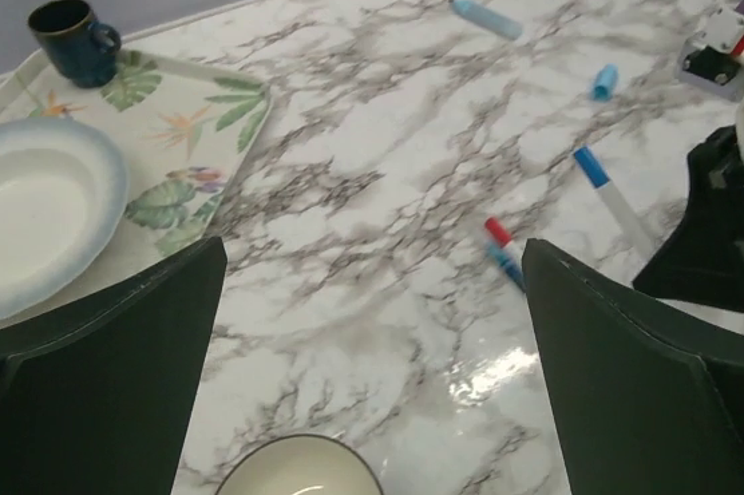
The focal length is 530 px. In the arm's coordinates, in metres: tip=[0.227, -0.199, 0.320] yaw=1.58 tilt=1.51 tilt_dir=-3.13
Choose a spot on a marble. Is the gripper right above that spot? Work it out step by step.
Marble: at (371, 331)
Where the gripper would land: (384, 451)
Gap right in the picture ≈ -0.012 m
Gap up in the picture ≈ 0.092 m
Picture right, in the arm's axes = (cos(yaw), sin(yaw)) = (cos(1.58), sin(1.58)) = (-0.009, 1.000)
Picture up, in the arm's axes = (-sin(yaw), cos(yaw)) = (-1.000, -0.009)
Move = gap right × picture right + gap up × picture up = -0.012 × (-0.009, 1.000) + 0.092 × (-1.000, -0.009) = (-0.092, -0.013) m
New position = tip + move = (0.227, -0.199) + (-0.092, -0.013) = (0.135, -0.212) m
Length of the move = √((-0.092)² + (-0.013)²) = 0.093 m
Lined up (within 0.02 m)? 0.093 ≥ 0.02, so no
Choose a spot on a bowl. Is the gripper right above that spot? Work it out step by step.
Bowl: at (296, 467)
Where the gripper would land: (384, 451)
Gap right in the picture ≈ -0.058 m
Gap up in the picture ≈ -0.016 m
Picture right, in the arm's axes = (cos(yaw), sin(yaw)) = (cos(1.58), sin(1.58)) = (-0.009, 1.000)
Picture up, in the arm's axes = (-sin(yaw), cos(yaw)) = (-1.000, -0.009)
Move = gap right × picture right + gap up × picture up = -0.058 × (-0.009, 1.000) + (-0.016) × (-1.000, -0.009) = (0.017, -0.058) m
New position = tip + move = (0.227, -0.199) + (0.017, -0.058) = (0.244, -0.257) m
Length of the move = √(0.017² + (-0.058)²) = 0.060 m
Lined up (within 0.02 m)? 0.060 ≥ 0.02, so no
